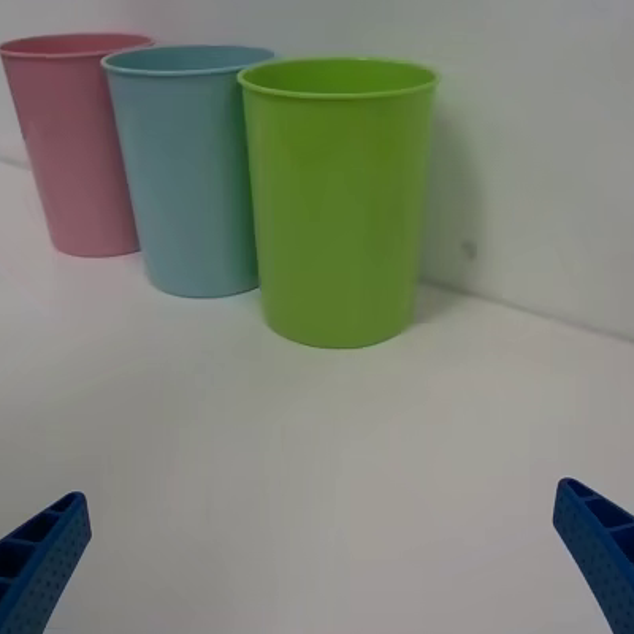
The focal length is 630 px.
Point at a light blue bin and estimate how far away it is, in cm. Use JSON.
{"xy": [187, 165], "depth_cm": 56.7}
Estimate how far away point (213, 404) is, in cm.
49.9
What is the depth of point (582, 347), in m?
0.571
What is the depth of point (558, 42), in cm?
50.6
